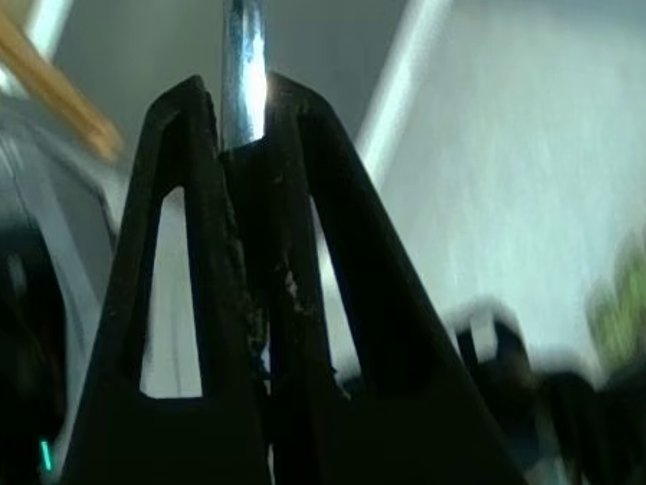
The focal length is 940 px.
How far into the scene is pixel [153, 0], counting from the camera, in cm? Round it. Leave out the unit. 47
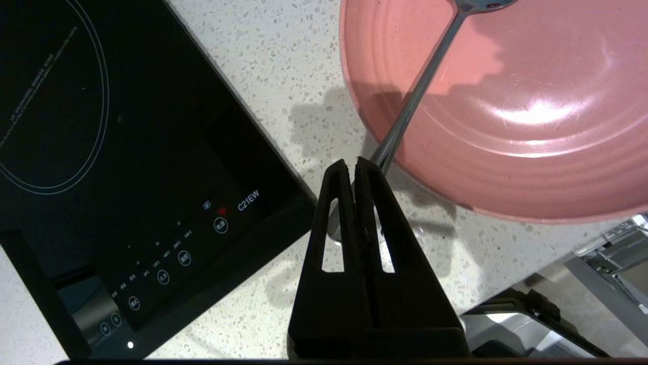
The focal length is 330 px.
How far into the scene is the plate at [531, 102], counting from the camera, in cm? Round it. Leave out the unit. 18
